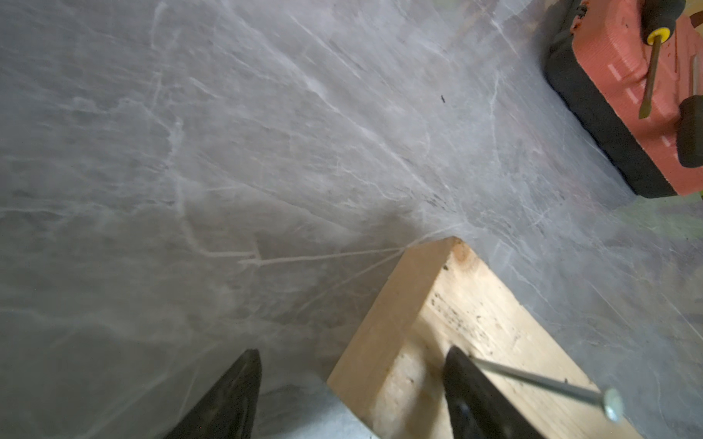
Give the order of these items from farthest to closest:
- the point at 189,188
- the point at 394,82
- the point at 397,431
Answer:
the point at 394,82, the point at 189,188, the point at 397,431

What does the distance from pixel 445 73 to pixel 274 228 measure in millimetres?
176

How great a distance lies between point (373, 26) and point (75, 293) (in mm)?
211

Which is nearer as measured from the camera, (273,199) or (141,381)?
(141,381)

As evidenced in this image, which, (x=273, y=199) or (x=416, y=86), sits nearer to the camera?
(x=273, y=199)

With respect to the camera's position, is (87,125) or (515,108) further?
(515,108)

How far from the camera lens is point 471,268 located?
115mm

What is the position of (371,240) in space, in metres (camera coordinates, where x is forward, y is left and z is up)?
(0.144, -0.011, -0.011)

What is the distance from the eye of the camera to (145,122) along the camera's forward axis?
4.40 inches

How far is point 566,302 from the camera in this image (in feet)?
0.66

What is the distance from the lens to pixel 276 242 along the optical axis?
12.3 cm

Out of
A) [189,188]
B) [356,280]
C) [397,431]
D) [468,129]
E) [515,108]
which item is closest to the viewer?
[397,431]

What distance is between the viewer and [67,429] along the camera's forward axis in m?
0.08

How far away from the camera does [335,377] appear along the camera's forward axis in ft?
0.38

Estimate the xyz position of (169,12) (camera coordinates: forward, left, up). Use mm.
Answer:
(127, 90, 96)

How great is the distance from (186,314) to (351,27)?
0.18m

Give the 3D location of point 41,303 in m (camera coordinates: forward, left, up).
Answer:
(0.087, 0.105, -0.027)

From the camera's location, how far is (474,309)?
4.36 inches

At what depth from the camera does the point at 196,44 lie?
0.422ft

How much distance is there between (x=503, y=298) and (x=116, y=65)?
19.8cm

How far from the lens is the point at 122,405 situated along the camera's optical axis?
0.294 ft

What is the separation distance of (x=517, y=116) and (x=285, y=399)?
0.871 feet

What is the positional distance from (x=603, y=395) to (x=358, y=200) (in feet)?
0.37
